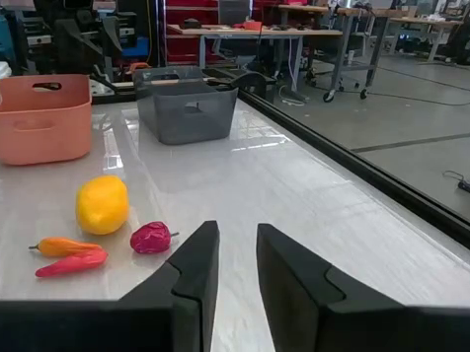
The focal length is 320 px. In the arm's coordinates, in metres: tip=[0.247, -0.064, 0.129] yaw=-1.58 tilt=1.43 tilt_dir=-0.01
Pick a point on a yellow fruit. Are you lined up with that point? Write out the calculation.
Yellow fruit: at (102, 195)
Where the gripper would land if it went straight down: below the picture
Gap right in the picture ≈ -0.112 m
Gap up in the picture ≈ 0.166 m
Picture right, in the arm's axes = (cos(yaw), sin(yaw)) = (cos(-1.58), sin(-1.58)) = (-0.009, -1.000)
Picture up, in the arm's axes = (-sin(yaw), cos(yaw)) = (1.000, -0.009)
Move = gap right · picture right + gap up · picture up = -0.112 · (-0.009, -1.000) + 0.166 · (1.000, -0.009) = (0.167, 0.111) m
New position = tip + move = (0.247, -0.064) + (0.167, 0.111) = (0.414, 0.047) m
Distance to move = √(0.167² + 0.111²) = 0.201 m
Lined up (within 0.02 m)? 0.201 ≥ 0.02, so no
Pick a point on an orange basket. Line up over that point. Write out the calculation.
Orange basket: at (36, 126)
Where the gripper would land if it went straight down: below the picture
Gap right in the picture ≈ -0.230 m
Gap up in the picture ≈ 0.296 m
Picture right, in the arm's axes = (cos(yaw), sin(yaw)) = (cos(-1.58), sin(-1.58)) = (-0.009, -1.000)
Picture up, in the arm's axes = (-sin(yaw), cos(yaw)) = (1.000, -0.009)
Move = gap right · picture right + gap up · picture up = -0.230 · (-0.009, -1.000) + 0.296 · (1.000, -0.009) = (0.298, 0.227) m
New position = tip + move = (0.247, -0.064) + (0.298, 0.227) = (0.545, 0.163) m
Distance to move = √(0.298² + 0.227²) = 0.375 m
Lined up before moving (within 0.02 m)? 0.375 ≥ 0.02, so no
